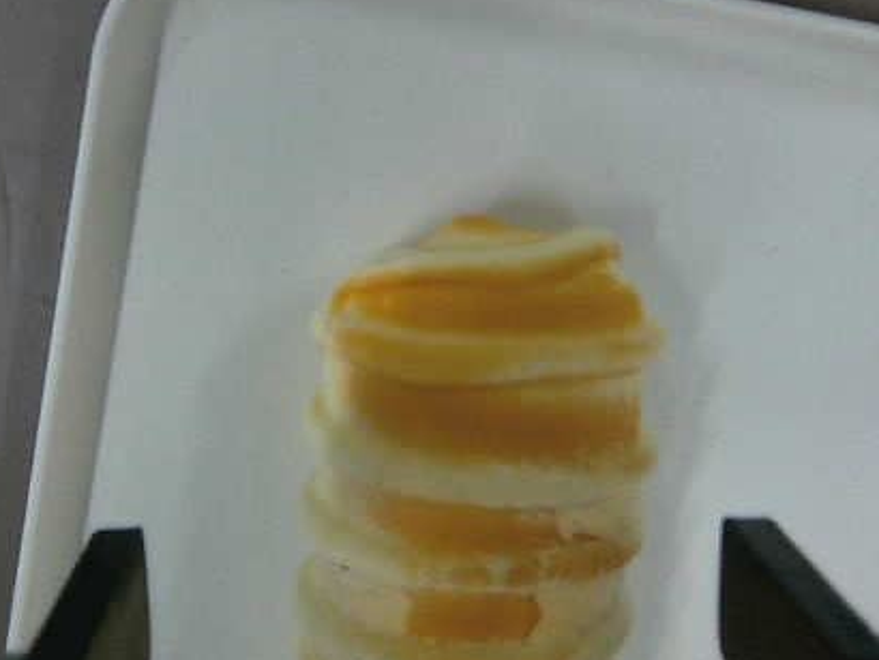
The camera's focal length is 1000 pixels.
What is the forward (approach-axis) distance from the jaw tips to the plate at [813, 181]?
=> 47 mm.
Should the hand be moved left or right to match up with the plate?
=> Right.
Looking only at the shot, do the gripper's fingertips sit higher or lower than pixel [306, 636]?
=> Higher.
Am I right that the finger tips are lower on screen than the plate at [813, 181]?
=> Yes.
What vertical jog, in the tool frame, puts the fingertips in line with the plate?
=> Up: 55 mm.
